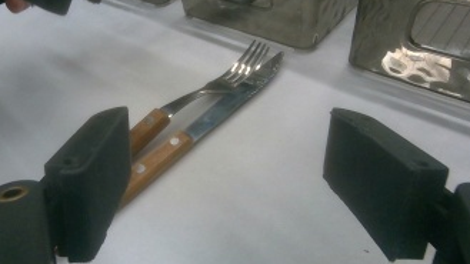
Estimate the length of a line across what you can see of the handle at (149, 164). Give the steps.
Physical size ≈ 1.4 cm
Edges: (143, 157), (158, 175)
Apparent size = sqrt((158 - 143)^2 + (175 - 157)^2) = 23 px
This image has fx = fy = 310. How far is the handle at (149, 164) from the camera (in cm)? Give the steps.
Depth = focal length * physical size / apparent size = 310 * 1.4 / 23 = 18.9 cm
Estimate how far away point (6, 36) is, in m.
0.381
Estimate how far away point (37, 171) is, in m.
0.212
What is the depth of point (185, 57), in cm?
27.9
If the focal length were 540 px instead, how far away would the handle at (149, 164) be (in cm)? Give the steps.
Depth = focal length * physical size / apparent size = 540 * 1.4 / 23 = 32.9 cm
